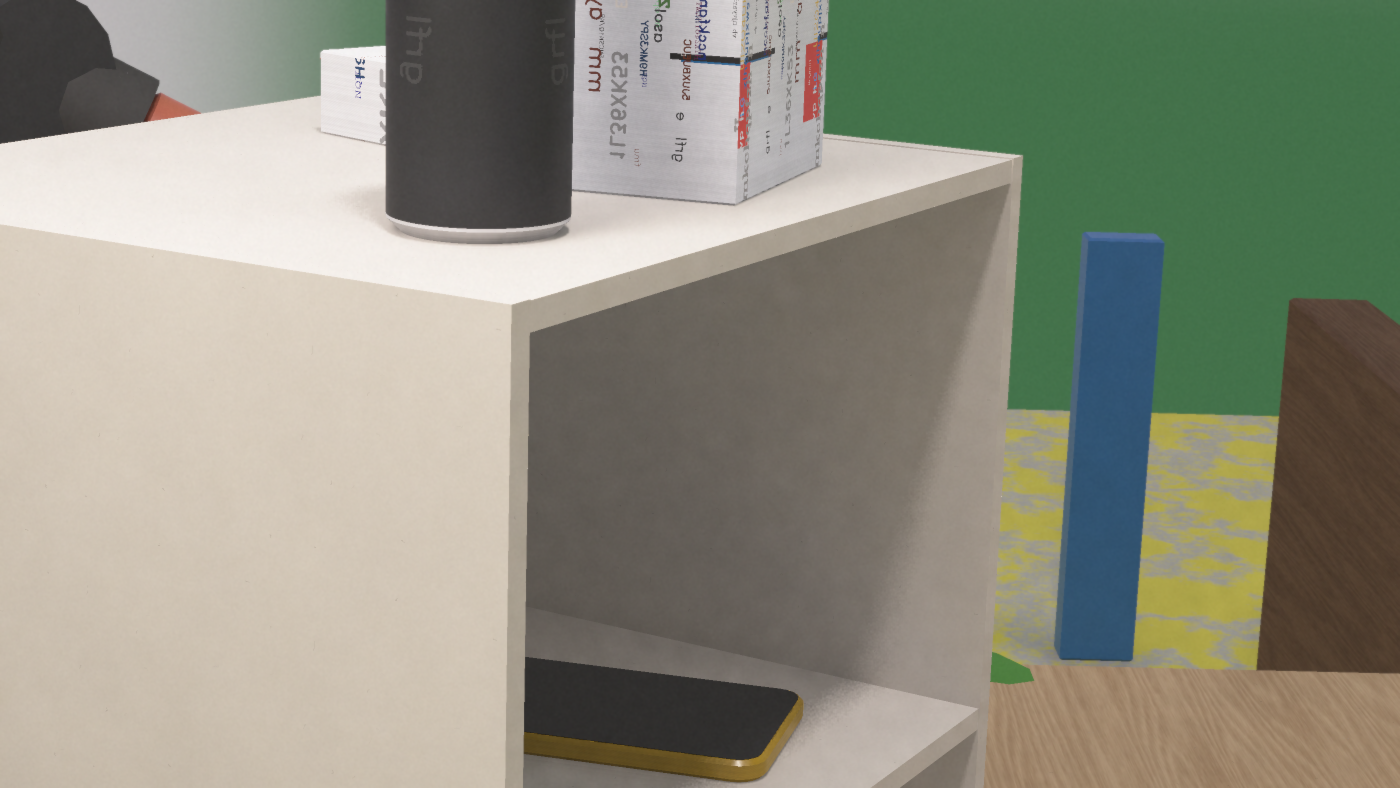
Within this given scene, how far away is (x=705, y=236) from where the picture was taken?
72.7 cm

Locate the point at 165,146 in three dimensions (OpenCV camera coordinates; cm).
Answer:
(-18.2, -8.4, 85.9)

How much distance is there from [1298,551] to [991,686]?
1.478 m

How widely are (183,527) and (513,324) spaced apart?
130 millimetres

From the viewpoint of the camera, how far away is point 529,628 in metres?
1.011

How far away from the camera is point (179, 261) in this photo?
2.223ft

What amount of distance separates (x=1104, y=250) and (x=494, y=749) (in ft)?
10.637

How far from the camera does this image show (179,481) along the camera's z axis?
0.693 m

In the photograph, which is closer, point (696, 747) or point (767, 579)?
point (696, 747)

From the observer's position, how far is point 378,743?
67.5 cm

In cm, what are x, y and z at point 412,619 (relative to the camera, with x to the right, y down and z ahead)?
(-7.5, 5.9, 66.1)

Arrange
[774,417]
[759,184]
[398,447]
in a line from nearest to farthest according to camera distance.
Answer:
[398,447] < [759,184] < [774,417]

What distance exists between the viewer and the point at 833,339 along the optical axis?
3.086 feet

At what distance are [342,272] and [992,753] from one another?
885mm

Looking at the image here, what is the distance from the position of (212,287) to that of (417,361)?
0.224 ft

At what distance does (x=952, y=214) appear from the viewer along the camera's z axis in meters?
0.906

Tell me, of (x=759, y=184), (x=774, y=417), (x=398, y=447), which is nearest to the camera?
(x=398, y=447)

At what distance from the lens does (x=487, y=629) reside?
25.56 inches

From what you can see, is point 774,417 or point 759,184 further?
point 774,417

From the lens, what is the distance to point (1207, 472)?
16.666 ft

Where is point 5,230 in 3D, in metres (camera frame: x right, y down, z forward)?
(-0.195, -0.046, 0.708)

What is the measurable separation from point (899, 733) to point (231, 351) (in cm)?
33.8
